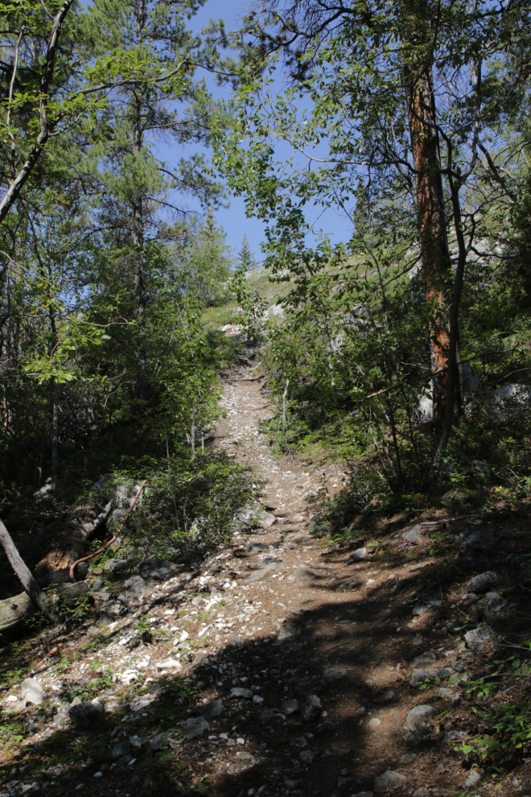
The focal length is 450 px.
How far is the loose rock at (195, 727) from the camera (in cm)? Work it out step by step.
Edges: (180, 730), (208, 722)
Real span ≈ 19.8 cm
Span in the image = √((208 − 180)² + (730 − 722)²) = 29 px
Distance from the camera = focal length × real span / span in the image = 450 × 19.8 / 29 = 307.2 cm
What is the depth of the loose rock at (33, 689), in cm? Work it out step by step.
Edges: (32, 678), (32, 703)
Real span ≈ 22.7 cm
Span in the image = 703 − 678 = 25 px
Distance from the camera = focal length × real span / span in the image = 450 × 22.7 / 25 = 408.6 cm
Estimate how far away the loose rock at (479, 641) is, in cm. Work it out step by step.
Edges: (465, 640), (493, 640)
Real span ≈ 17.7 cm
Span in the image = 493 − 465 = 28 px
Distance from the camera = focal length × real span / span in the image = 450 × 17.7 / 28 = 284.5 cm
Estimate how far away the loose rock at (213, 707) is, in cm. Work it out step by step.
Edges: (199, 714), (223, 706)
Real span ≈ 18.6 cm
Span in the image = √((223 − 199)² + (714 − 706)²) = 25 px
Distance from the camera = focal length × real span / span in the image = 450 × 18.6 / 25 = 334.8 cm
